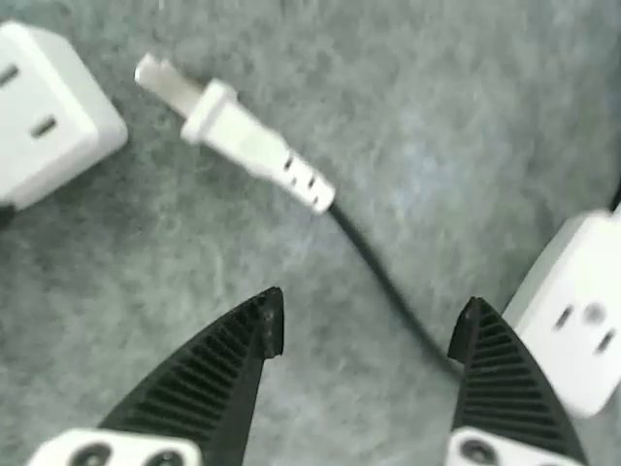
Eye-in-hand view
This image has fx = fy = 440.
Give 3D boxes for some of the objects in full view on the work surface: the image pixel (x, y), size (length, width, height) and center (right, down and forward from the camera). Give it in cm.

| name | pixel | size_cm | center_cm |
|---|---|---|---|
| white power plug | [213, 114] | [5.5, 1.5, 1.9] | [-1.7, -2.5, 11.0] |

